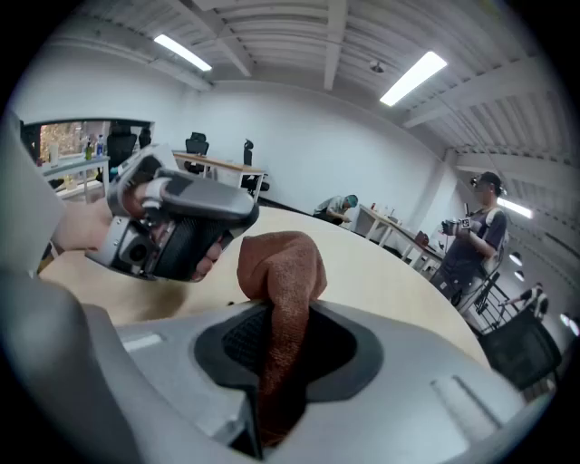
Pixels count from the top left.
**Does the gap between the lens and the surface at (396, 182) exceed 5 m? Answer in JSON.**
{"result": false}

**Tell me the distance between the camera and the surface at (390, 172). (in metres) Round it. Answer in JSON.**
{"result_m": 2.4}

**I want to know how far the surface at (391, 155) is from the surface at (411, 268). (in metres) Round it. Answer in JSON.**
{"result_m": 3.1}

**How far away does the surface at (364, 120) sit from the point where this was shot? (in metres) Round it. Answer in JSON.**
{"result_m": 2.1}

